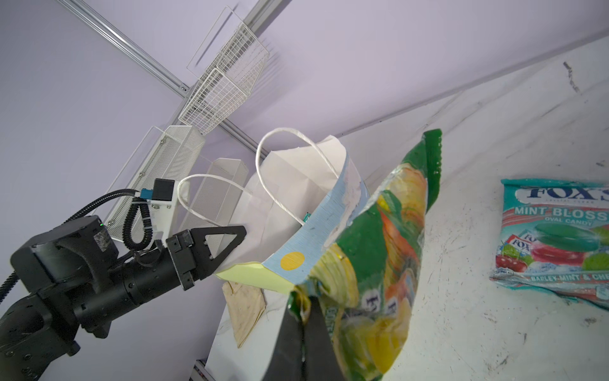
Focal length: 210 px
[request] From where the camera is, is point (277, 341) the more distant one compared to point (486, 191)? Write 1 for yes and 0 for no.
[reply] 0
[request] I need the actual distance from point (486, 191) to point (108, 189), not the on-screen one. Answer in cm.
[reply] 85.2
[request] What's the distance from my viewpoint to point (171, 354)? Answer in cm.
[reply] 63.5
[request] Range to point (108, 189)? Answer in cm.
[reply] 56.8
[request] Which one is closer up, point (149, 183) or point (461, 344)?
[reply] point (461, 344)
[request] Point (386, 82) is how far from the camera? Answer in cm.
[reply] 54.6
